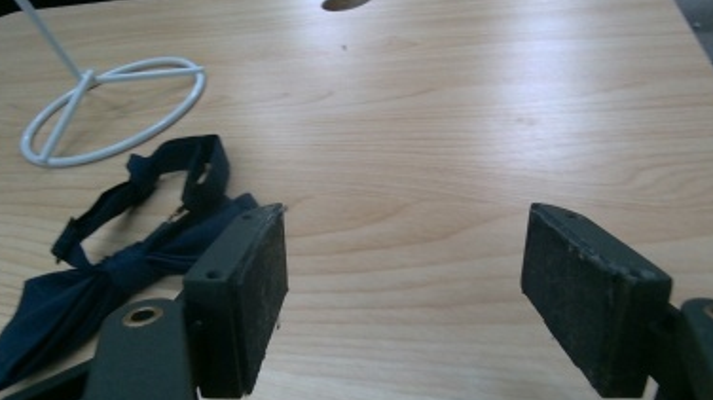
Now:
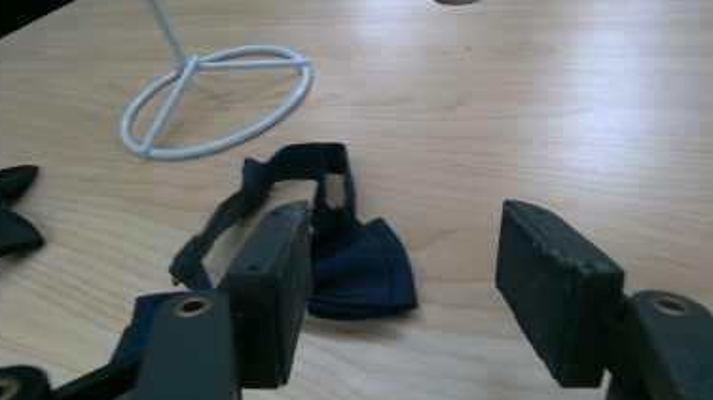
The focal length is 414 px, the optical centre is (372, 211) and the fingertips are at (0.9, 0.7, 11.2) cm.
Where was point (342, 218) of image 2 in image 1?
[209, 196]
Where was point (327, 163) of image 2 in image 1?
[206, 153]
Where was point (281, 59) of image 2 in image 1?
[177, 69]
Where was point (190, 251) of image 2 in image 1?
[69, 233]
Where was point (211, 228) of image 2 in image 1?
[90, 214]
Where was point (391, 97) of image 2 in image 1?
[273, 94]
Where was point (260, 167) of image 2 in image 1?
[143, 161]
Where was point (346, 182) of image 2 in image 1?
[215, 167]
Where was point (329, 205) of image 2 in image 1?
[199, 187]
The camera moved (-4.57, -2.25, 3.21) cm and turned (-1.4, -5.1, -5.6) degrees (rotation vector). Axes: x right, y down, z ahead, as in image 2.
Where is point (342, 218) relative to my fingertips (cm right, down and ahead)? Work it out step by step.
Match in image 1: (209, 196)
Lens distortion: small
Without the rotation = (209, 196) rotated by (1.4, 5.1, 5.6) degrees = (253, 173)
Parallax in x = 253 - 342 = -89 px
Pixels from centre = 253 - 372 = -119 px
Depth = (focal length * move right - pixels from centre * move ahead) / parallax = (414 * (-4.57) - (-119) * 3.21) / (-89) = (-1891.98 - (-381.99)) / (-89) = -1509.99 / (-89) = 17.0 cm
Right of the camera = (x - centre x) * depth / focal length = (342 - 372) * 17.0 / 414 = -1.2 cm
Down from the camera = (y - centre y) * depth / focal length = (218 - 211) * 17.0 / 414 = 0.3 cm
Offset = (right, down, depth) - fingertips = (-1.2, 0.3, 17.0) - (0.9, 0.7, 11.2) = (-2.1, -0.4, 5.8) cm
If I closed now, would that point be between the fingertips? no
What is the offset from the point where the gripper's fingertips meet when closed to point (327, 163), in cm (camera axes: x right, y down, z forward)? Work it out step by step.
Match in image 1: (206, 153)
Lens distortion: small
Without the rotation = (206, 153) rotated by (1.4, 5.1, 5.6) degrees = (253, 131)
Parallax in x = 253 - 327 = -74 px
Pixels from centre = 253 - 372 = -119 px
Depth = (focal length * move right - pixels from centre * move ahead) / parallax = (414 * (-4.57) - (-119) * 3.21) / (-74) = (-1891.98 - (-381.99)) / (-74) = -1509.99 / (-74) = 20.4 cm
Right of the camera = (x - centre x) * depth / focal length = (327 - 372) * 20.4 / 414 = -2.2 cm
Down from the camera = (y - centre y) * depth / focal length = (163 - 211) * 20.4 / 414 = -2.4 cm
Offset = (right, down, depth) - fingertips = (-2.2, -2.4, 20.4) - (0.9, 0.7, 11.2) = (-3.1, -3.1, 9.2) cm
If I closed now, would that point be between the fingertips? no
